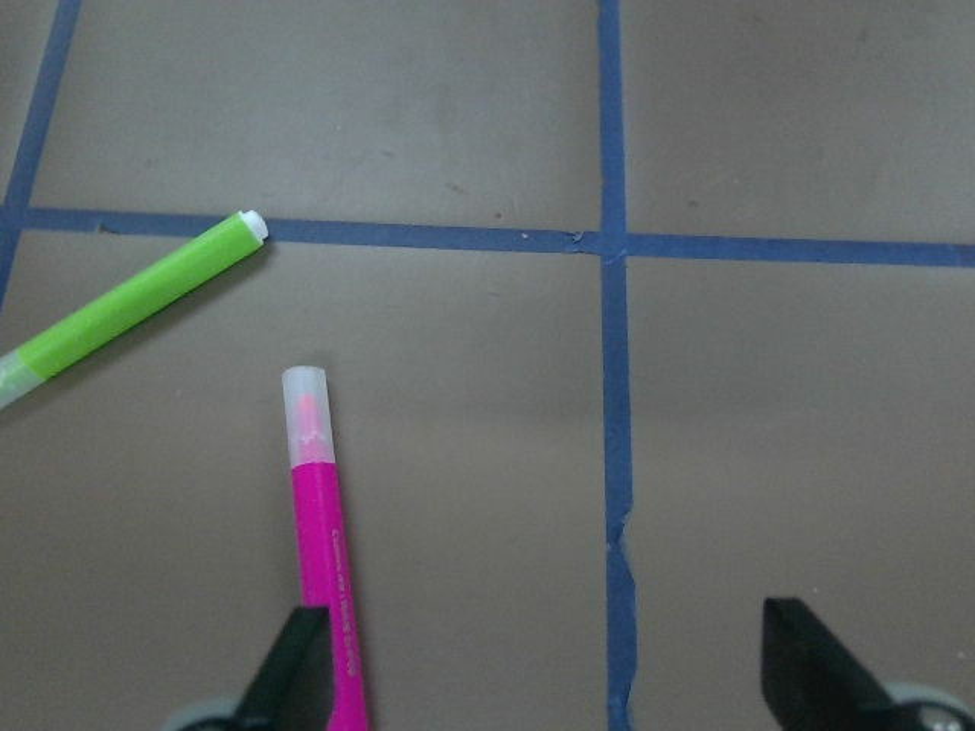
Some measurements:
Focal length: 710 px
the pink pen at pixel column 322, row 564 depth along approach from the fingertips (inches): 3
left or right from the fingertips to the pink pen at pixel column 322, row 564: left
